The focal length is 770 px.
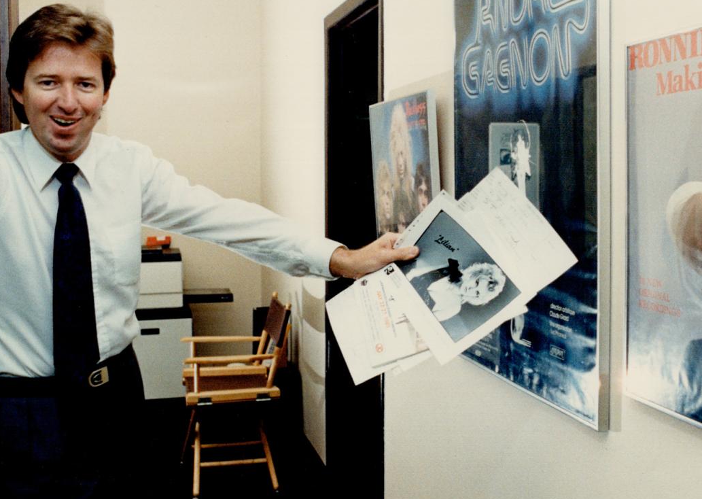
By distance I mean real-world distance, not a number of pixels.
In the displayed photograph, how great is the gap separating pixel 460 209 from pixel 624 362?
0.43 metres

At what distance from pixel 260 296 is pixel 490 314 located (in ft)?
15.7

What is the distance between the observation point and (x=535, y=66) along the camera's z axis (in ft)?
5.66

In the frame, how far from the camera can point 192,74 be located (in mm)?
5853

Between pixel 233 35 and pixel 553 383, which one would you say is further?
pixel 233 35

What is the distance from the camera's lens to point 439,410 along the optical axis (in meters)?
2.42

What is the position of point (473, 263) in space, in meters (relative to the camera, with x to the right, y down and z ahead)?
(0.23, 0.03, 1.44)

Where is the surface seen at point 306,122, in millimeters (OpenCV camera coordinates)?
(-247, -712, 4269)

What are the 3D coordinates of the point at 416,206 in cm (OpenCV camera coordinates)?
(21, -14, 247)

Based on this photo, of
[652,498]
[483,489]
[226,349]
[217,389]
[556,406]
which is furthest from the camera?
[226,349]

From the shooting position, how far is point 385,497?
9.79 feet

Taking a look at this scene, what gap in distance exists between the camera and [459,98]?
2118 mm

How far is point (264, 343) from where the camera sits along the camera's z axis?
4.58 meters

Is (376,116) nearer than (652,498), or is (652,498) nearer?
(652,498)

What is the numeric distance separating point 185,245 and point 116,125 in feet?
3.41

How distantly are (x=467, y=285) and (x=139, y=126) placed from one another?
480 centimetres

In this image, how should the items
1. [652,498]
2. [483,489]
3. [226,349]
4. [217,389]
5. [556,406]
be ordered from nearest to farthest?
[652,498] < [556,406] < [483,489] < [217,389] < [226,349]

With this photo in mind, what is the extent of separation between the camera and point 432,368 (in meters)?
2.49

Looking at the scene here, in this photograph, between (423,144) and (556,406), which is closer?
(556,406)

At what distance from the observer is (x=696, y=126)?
4.11 feet

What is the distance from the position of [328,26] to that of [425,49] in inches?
53.5

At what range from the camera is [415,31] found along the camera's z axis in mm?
2493

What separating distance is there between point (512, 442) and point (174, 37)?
472 centimetres
